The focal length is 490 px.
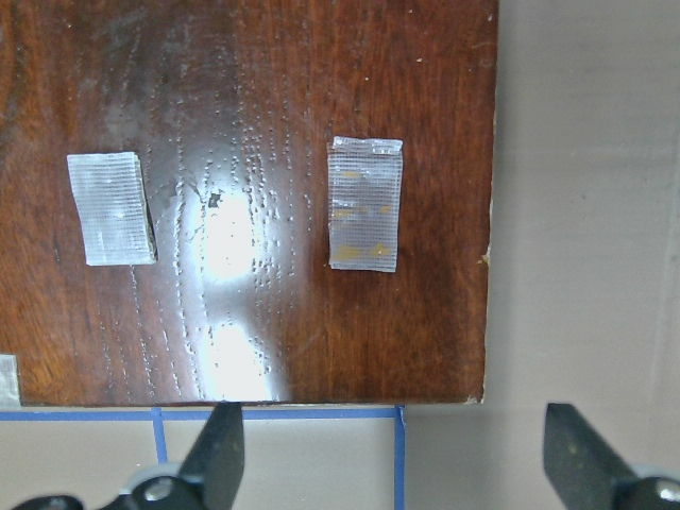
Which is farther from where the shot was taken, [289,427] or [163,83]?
[289,427]

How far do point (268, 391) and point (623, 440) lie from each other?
0.399 meters

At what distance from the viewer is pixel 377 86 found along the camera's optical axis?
21.9 centimetres

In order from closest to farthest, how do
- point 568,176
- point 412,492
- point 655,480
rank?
1. point 655,480
2. point 568,176
3. point 412,492

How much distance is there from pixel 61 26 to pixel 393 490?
47.5 cm

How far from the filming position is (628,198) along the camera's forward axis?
42.6 cm

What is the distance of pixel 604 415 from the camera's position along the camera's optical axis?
1.548 feet

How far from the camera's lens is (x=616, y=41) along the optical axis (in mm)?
399

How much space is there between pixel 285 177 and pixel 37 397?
6.84 inches

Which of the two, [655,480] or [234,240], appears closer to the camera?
[655,480]

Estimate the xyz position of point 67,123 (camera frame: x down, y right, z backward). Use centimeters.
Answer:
(-6.0, -12.7, -22.5)

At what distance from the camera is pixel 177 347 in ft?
0.811

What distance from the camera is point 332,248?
234 millimetres

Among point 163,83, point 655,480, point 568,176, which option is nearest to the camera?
point 655,480

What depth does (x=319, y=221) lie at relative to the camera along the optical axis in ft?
0.761

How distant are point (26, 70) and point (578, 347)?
1.531ft

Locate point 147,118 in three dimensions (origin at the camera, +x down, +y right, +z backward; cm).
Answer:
(-6.2, -9.0, -22.4)

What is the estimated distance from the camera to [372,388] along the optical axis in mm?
248

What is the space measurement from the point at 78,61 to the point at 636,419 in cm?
53.3

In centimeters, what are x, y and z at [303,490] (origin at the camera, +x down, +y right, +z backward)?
(24.1, -4.2, -50.0)

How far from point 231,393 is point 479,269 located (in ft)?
0.458

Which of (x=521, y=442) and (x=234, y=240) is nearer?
(x=234, y=240)

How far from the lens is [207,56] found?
21.9cm
